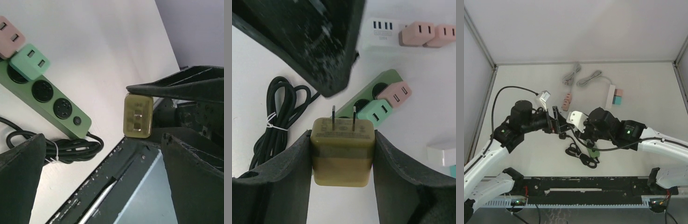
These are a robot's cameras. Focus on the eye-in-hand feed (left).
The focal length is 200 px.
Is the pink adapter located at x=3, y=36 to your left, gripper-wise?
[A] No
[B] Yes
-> B
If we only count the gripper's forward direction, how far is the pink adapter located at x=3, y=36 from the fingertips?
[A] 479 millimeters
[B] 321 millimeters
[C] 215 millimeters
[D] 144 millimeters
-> D
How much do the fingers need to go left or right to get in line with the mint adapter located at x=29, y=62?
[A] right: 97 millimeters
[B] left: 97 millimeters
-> B
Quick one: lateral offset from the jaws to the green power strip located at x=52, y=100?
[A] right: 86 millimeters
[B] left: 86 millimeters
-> B
